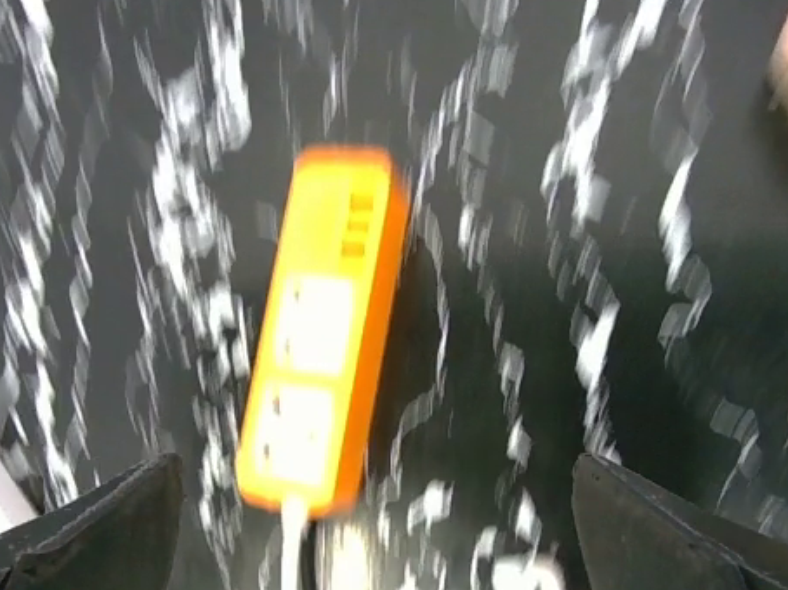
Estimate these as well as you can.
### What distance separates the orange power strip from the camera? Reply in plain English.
It's about 302 mm away.

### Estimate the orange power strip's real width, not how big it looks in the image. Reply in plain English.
It measures about 55 mm.

